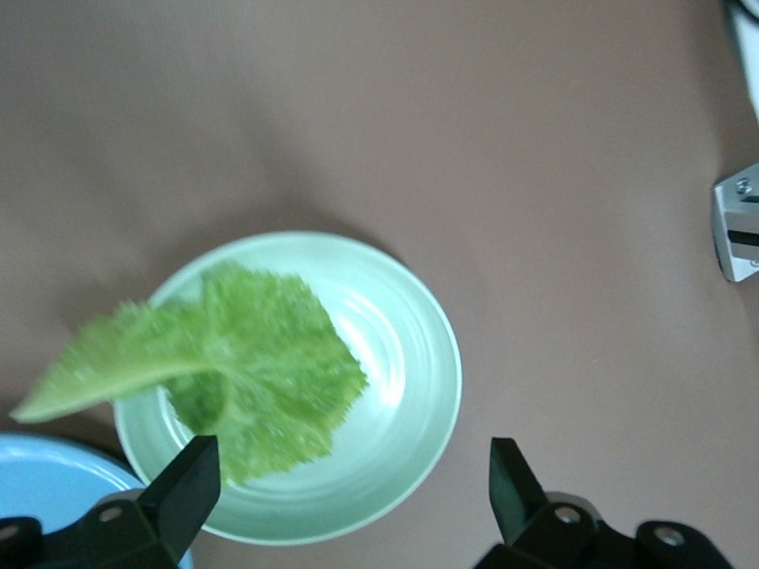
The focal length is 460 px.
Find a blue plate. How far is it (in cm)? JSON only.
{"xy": [53, 479], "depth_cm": 26.6}
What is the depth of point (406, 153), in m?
0.275
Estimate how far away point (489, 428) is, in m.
0.337
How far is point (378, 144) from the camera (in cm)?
27.0
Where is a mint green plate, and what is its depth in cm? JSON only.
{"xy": [394, 435], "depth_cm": 30.5}
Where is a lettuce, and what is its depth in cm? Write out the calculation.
Position in the image: (256, 370)
Edge pixels: (83, 327), (351, 405)
Apparent span = √((351 - 83)² + (405 - 327)²) = 279 px
Actual span ≈ 15.4 cm
Depth = focal length × actual span / apparent span = 460 × 15.4 / 279 = 25.4 cm
